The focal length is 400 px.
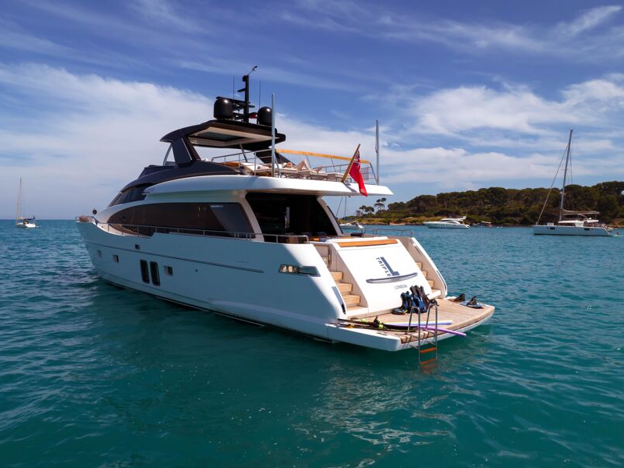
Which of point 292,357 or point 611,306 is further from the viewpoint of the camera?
point 611,306

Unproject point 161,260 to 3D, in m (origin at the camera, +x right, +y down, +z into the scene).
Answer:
(-4.30, 0.76, 11.26)

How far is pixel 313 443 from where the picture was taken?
4769 mm

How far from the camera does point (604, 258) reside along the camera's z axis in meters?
27.7

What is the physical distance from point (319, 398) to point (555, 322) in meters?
7.41

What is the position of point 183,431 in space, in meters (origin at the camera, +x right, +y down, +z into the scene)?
(-1.62, 2.48, 4.99)

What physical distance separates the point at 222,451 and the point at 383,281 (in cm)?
488

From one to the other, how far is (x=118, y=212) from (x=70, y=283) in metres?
3.62

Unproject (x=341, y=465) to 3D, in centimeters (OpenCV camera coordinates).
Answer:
(31, 252, 439)

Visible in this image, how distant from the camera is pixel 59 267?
19.2 metres

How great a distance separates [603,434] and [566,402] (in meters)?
0.78

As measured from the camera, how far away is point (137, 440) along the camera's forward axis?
480 cm

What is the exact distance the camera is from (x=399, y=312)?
828 centimetres

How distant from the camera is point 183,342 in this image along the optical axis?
27.0 feet

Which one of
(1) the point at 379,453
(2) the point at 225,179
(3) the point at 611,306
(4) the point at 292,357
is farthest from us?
(3) the point at 611,306

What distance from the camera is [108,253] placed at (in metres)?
13.7

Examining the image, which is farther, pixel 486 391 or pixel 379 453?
pixel 486 391

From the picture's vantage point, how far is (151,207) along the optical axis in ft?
40.6

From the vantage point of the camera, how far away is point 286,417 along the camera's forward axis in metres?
5.32

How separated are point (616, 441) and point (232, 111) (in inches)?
465

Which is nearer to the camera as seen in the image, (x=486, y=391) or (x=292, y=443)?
(x=292, y=443)

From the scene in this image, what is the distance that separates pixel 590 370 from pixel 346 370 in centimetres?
420

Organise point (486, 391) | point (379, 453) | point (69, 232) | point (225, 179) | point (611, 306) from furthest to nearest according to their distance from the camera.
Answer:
1. point (69, 232)
2. point (611, 306)
3. point (225, 179)
4. point (486, 391)
5. point (379, 453)
